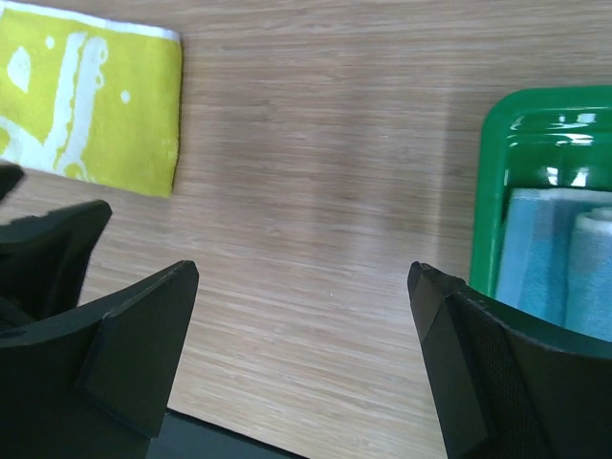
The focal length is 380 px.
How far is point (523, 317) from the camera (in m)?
0.094
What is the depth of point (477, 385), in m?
0.092
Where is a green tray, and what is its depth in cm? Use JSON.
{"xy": [547, 138], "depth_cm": 21.6}
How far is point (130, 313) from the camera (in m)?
0.097
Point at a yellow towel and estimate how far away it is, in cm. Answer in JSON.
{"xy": [90, 85], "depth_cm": 31.1}
